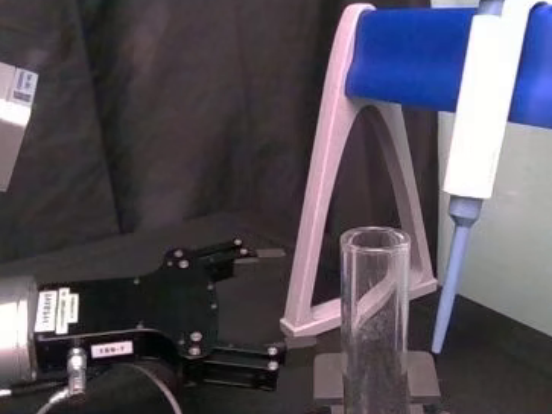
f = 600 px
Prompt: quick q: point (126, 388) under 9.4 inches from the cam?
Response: No.

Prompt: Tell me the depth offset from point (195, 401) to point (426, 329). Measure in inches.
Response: Point (426, 329) is 3.0 inches farther back.

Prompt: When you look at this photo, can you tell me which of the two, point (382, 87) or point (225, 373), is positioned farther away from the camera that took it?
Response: Point (382, 87), I'd say.

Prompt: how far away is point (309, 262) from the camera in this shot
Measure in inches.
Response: Looks like 20.2 inches.

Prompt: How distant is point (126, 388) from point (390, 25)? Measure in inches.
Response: Straight line: 13.3 inches.

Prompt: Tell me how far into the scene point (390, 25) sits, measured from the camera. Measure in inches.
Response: Looks like 16.9 inches.

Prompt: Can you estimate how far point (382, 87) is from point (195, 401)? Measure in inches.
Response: approx 10.6 inches

